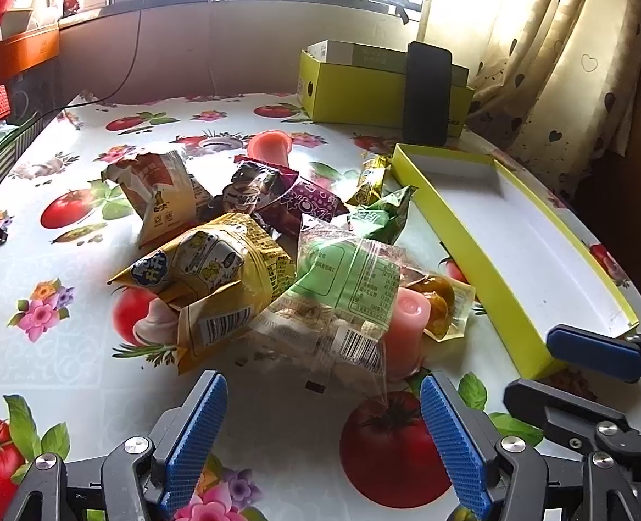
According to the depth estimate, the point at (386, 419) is 16.4 cm from the camera.
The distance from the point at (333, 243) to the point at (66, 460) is 18.3 cm.
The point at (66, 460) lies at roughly 11.4 cm from the camera.
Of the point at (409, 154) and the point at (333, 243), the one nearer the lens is the point at (333, 243).
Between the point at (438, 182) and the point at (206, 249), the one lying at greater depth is the point at (438, 182).
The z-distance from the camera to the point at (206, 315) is 15.1 cm.
